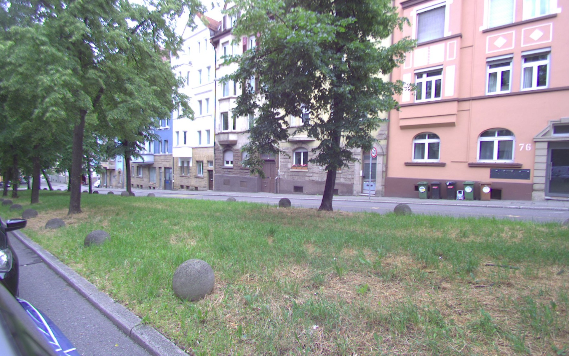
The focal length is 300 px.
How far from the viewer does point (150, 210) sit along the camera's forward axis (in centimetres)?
1143

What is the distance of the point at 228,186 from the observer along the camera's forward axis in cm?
2860

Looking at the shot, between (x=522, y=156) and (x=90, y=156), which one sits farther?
(x=90, y=156)

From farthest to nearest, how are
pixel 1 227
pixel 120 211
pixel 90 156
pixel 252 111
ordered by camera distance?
pixel 90 156 > pixel 120 211 > pixel 252 111 > pixel 1 227

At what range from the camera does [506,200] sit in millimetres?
13908

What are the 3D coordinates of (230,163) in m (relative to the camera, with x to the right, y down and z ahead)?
(-4.85, -1.27, 28.83)

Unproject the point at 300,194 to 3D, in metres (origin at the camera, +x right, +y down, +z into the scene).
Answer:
(1.55, 1.32, 22.49)

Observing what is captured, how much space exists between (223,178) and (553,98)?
24087mm

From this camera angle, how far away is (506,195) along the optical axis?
1401 centimetres

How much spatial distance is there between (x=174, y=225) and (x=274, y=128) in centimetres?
355

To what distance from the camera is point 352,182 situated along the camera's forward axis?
19631 millimetres

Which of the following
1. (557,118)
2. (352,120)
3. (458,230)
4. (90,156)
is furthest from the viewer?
(90,156)

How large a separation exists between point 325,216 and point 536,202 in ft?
36.3

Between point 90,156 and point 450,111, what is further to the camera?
point 90,156

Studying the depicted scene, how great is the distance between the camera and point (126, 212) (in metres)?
10.7

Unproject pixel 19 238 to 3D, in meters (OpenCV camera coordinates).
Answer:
(-6.69, 1.53, 7.59)

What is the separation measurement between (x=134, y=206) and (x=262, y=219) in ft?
23.1

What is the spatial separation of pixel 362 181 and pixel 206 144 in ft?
59.6

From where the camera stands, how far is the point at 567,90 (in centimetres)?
1269

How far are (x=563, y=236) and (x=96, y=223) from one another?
426 inches

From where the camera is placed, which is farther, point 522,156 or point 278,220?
point 522,156

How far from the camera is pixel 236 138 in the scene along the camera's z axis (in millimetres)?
27587

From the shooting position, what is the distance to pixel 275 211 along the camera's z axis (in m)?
9.38
